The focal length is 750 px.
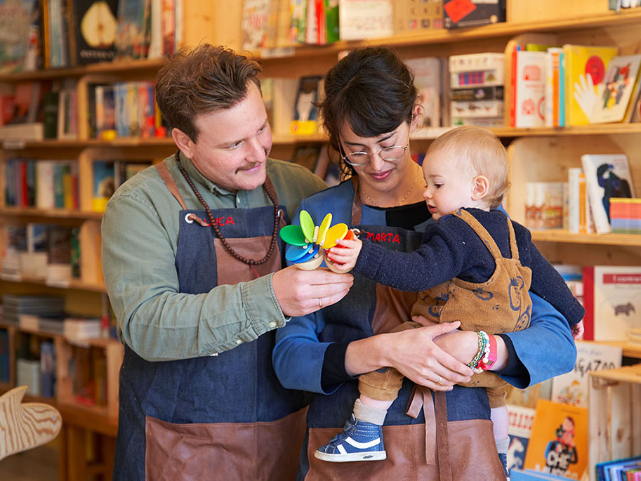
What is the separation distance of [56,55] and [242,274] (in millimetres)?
3217

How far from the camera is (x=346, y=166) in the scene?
1.87m

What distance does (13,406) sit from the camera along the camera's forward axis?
98.8 inches

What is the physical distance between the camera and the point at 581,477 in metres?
2.82

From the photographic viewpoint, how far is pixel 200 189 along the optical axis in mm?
1902

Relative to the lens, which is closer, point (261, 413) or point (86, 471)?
point (261, 413)

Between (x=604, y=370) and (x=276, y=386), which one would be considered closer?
(x=276, y=386)

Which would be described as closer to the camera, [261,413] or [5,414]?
[261,413]

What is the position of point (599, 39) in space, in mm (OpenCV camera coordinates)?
(1095, -789, 2957)

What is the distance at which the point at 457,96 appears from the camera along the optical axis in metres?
3.08

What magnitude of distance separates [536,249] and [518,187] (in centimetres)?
132

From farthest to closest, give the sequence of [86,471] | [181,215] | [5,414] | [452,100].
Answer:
[86,471] > [452,100] > [5,414] > [181,215]

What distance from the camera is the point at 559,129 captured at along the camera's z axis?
2823 mm

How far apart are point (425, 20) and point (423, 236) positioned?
5.95ft

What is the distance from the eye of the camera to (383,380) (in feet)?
5.19

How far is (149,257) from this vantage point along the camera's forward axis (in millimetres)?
1742

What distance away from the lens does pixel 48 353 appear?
480 cm

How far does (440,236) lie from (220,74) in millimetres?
654

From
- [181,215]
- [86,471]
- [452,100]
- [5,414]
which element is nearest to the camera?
[181,215]

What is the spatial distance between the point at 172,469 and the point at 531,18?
232cm

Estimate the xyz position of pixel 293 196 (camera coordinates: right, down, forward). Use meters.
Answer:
(-0.07, -0.12, 2.02)

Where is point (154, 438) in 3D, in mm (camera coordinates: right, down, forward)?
(-413, 492, 1871)

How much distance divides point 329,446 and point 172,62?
1003mm
